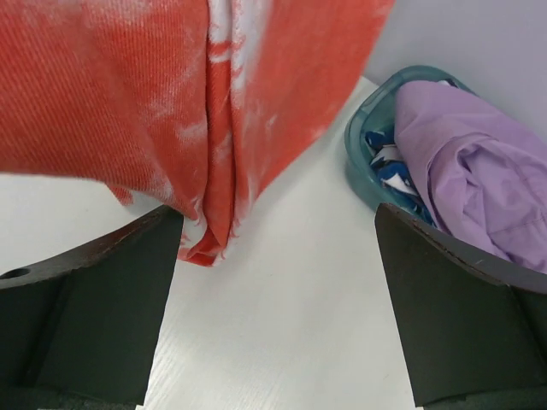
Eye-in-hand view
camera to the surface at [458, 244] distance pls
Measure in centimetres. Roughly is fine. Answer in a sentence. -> From where the picture was taken, the surface at [458, 244] is about 10cm away.
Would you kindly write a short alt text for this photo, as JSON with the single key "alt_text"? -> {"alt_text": "An orange-red cloth hangs near two dark gripper fingers above a white surface, with a teal container of purple and blue-and-white fabric to the right."}
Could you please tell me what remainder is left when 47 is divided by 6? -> Dividing 47 by 6 leaves a remainder of 5.
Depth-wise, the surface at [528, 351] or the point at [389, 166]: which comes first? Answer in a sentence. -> Measured from the camera, the closer of the surface at [528, 351] and the point at [389, 166] is the surface at [528, 351].
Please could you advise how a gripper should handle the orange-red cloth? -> Pinch a fold and lift slowly
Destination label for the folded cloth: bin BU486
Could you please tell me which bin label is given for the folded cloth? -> The folded cloth should go to bin BU486.
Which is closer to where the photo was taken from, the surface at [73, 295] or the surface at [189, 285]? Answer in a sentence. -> Looking at the surface at [73, 295] and the surface at [189, 285], what sits nearer the lens is the surface at [73, 295].
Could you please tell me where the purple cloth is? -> In and over a teal container
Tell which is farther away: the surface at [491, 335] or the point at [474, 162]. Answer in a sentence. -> Of the surface at [491, 335] and the point at [474, 162], the one farther from the camera is the point at [474, 162].
